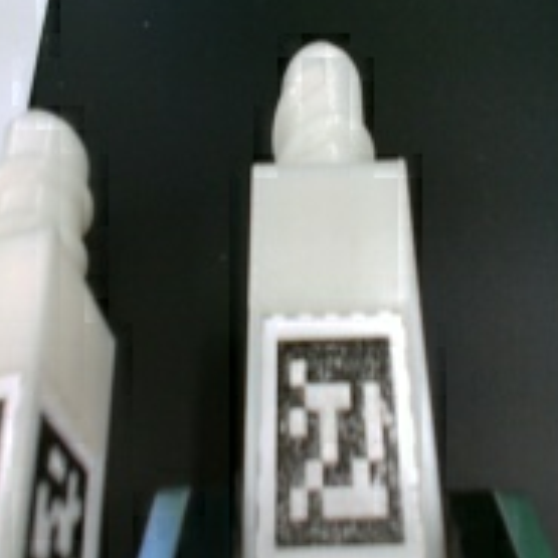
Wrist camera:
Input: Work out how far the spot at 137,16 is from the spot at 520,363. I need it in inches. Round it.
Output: 5 inches
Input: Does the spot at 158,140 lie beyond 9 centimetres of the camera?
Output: yes
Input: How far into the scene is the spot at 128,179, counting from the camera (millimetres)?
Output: 142 millimetres
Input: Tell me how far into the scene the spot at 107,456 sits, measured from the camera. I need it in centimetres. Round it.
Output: 12 centimetres
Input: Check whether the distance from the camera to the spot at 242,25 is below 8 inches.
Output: yes
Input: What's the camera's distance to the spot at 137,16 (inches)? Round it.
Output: 6 inches
